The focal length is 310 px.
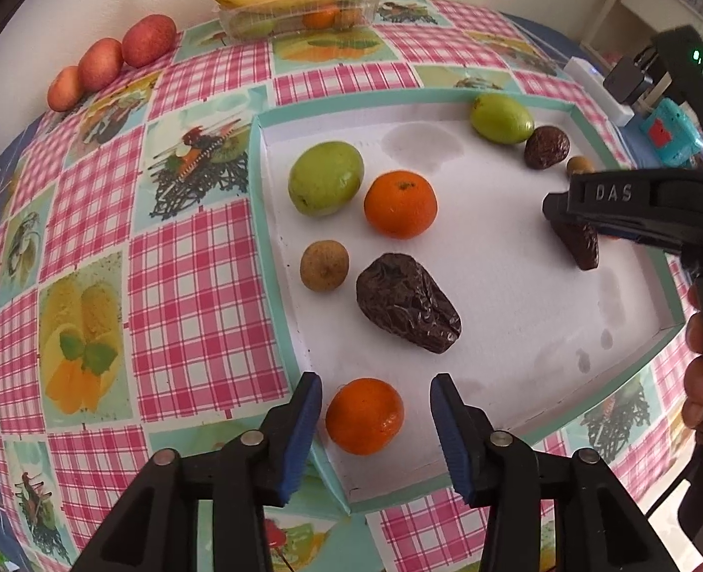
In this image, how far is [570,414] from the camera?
0.125 m

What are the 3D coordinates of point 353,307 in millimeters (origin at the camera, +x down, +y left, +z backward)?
(12, -1, -161)

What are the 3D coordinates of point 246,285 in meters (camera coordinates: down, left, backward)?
(-0.001, 0.059, -0.167)

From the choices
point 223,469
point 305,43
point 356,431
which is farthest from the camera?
point 305,43

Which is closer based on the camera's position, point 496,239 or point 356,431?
point 356,431

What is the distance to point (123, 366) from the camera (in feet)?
0.487

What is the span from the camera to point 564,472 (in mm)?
58

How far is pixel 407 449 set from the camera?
0.139m

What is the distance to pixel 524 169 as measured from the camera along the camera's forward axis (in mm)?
198

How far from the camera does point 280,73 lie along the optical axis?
0.220m

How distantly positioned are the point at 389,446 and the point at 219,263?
140 millimetres

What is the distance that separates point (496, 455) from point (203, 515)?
16.1 cm

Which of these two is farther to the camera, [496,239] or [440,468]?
[496,239]

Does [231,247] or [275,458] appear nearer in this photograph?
[275,458]

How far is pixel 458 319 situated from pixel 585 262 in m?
0.108

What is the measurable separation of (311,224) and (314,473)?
0.137 metres

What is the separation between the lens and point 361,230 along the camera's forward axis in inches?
6.89

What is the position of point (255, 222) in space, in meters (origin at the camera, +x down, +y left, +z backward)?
(-0.032, 0.048, -0.145)

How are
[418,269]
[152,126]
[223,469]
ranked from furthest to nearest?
[152,126] > [418,269] > [223,469]

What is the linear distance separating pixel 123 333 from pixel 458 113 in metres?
0.288

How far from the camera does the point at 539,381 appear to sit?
0.493 ft

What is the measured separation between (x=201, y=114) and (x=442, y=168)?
20.1 centimetres

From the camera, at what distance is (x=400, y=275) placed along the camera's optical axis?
13.4 centimetres
